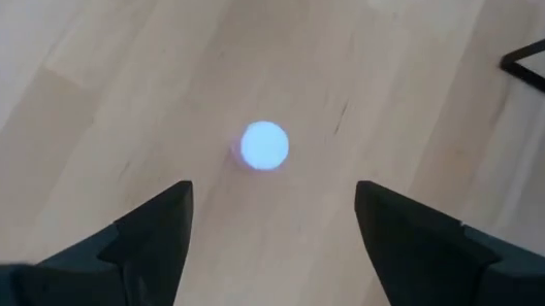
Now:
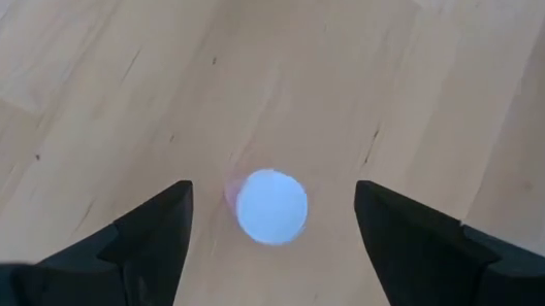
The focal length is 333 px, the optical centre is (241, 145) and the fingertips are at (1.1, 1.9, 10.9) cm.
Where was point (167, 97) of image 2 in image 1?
[185, 81]
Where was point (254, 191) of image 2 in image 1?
[253, 135]
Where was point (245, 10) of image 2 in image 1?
[243, 17]
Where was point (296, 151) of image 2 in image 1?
[284, 120]
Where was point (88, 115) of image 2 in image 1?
[126, 97]
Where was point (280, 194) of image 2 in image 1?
[270, 137]
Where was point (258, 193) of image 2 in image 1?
[255, 136]
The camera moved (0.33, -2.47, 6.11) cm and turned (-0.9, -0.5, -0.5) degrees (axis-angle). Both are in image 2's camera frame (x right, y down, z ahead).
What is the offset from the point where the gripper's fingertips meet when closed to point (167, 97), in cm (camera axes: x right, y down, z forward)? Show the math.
In image 1: (185, 81)
Lens distortion: small
With the camera's turn undone = (185, 81) rotated by (0.9, 0.5, 0.5) degrees = (188, 75)
Disparity in y = 75 - 97 = -22 px
Pixels from centre = 75 - 145 = -70 px
Depth = (focal length * move down - pixels from centre * move ahead) / disparity = (333 * (-2.47) - (-70) * 6.11) / (-22) = (-822.51 - (-427.7)) / (-22) = -394.81 / (-22) = 17.9 cm
Right of the camera = (x - centre x) * depth / focal length = (167 - 241) * 17.9 / 333 = -4.0 cm
Down from the camera = (y - centre y) * depth / focal length = (97 - 145) * 17.9 / 333 = -2.6 cm
Offset = (right, down, depth) - fingertips = (-4.0, -2.6, 17.9) - (1.1, 1.9, 10.9) = (-5.1, -4.5, 7.0) cm
Between the fingers? no
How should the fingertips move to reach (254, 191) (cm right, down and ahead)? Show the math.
In image 1: (253, 135)
Lens distortion: small
With the camera's turn undone = (253, 135) rotated by (0.9, 0.5, 0.5) degrees = (256, 130)
Disparity in y = 130 - 191 = -61 px
Pixels from centre = 130 - 145 = -15 px
Depth = (focal length * move down - pixels from centre * move ahead) / disparity = (333 * (-2.47) - (-15) * 6.11) / (-61) = (-822.51 - (-91.65)) / (-61) = -730.86 / (-61) = 12.0 cm
Right of the camera = (x - centre x) * depth / focal length = (254 - 241) * 12.0 / 333 = 0.5 cm
Down from the camera = (y - centre y) * depth / focal length = (191 - 145) * 12.0 / 333 = 1.7 cm
Offset = (right, down, depth) - fingertips = (0.5, 1.7, 12.0) - (1.1, 1.9, 10.9) = (-0.6, -0.2, 1.1) cm
Between the fingers? maybe
